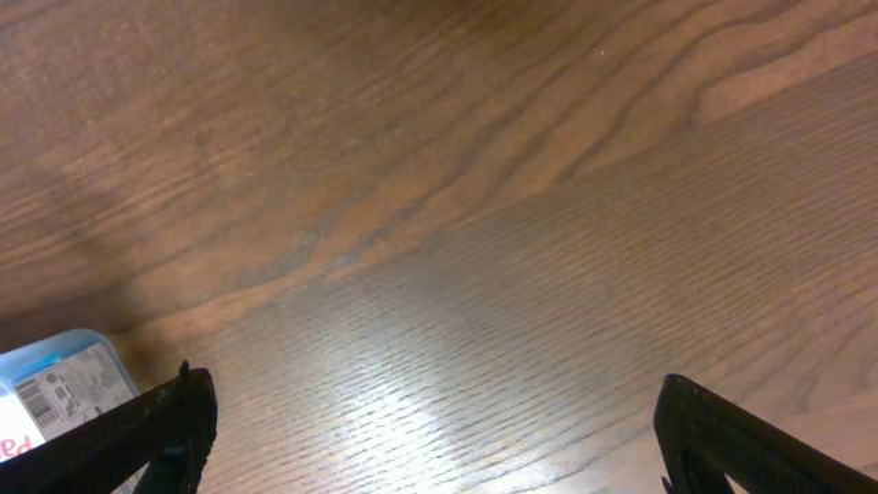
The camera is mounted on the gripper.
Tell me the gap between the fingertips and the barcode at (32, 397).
roughly 221 mm
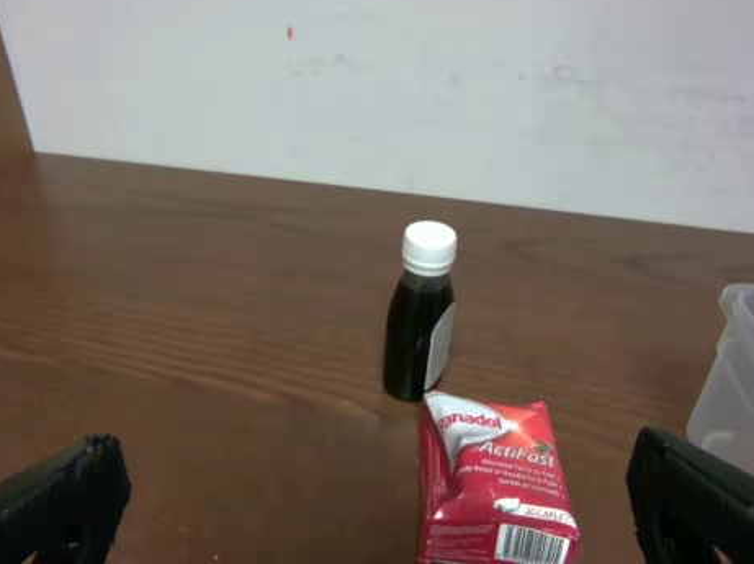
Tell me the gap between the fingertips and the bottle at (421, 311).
roughly 217 mm
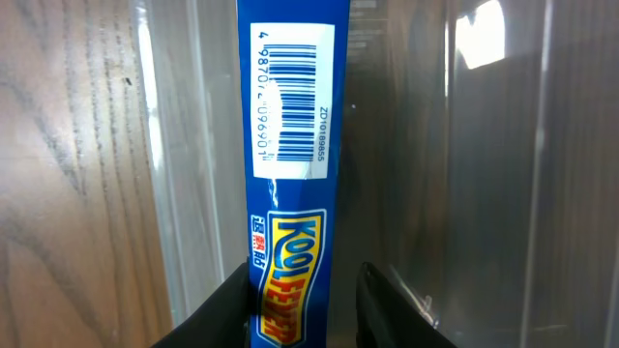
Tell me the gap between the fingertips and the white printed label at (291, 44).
roughly 68 mm
